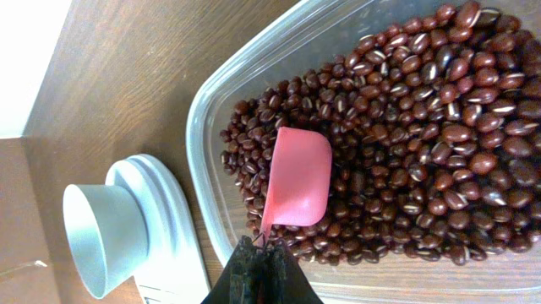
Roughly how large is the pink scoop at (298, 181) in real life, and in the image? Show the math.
Actual size: about 4.0 cm
Opposite edges: (292, 225), (307, 131)
Size in the image = sqrt((307 - 292)^2 + (225 - 131)^2) = 95 px
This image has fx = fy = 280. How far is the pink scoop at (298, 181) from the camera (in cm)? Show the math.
Distance from the camera = focal length * actual size / size in the image = 280 * 4.0 / 95 = 11.8 cm
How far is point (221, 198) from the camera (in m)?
0.153
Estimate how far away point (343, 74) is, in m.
0.126
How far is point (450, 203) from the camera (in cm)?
9.8
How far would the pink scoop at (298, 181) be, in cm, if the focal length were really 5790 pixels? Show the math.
Distance from the camera = focal length * actual size / size in the image = 5790 * 4.0 / 95 = 243.8 cm
